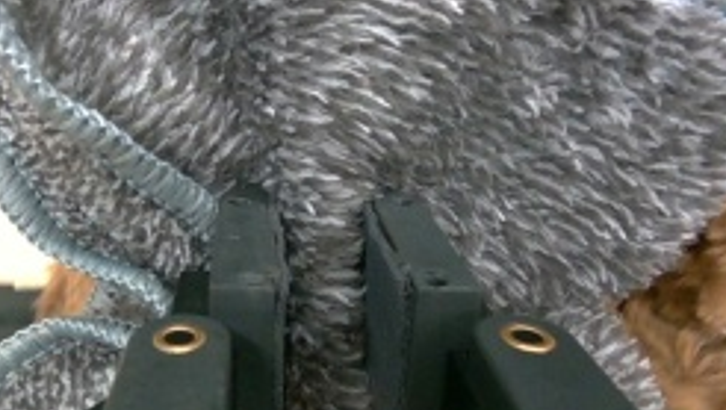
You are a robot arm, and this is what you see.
Looking at this photo, what's the depth of the grey cloth at <402, 48> in m?
Depth: 0.094 metres.
Depth to the spot at pixel <125, 370>, please. (in m)
0.064 metres, roughly.
dist the grey cloth at <402, 48> to the spot at pixel <346, 231> in m?
Estimated: 0.029 metres.
How far is the spot at pixel <497, 22> from me, looking through this camera in m?
About 0.093 metres from the camera.
Is the separation between the spot at pixel <326, 140> and the camera under 0.08 metres? Yes or no?
No.
depth from camera for the spot at pixel <470, 184>
(in m)
That's 0.106 metres.
Checking: how far is the spot at pixel <314, 143> from my camera right now in m?
It's about 0.098 metres away.
What's the camera depth reading for the spot at pixel <346, 231> in m?
0.103 metres.
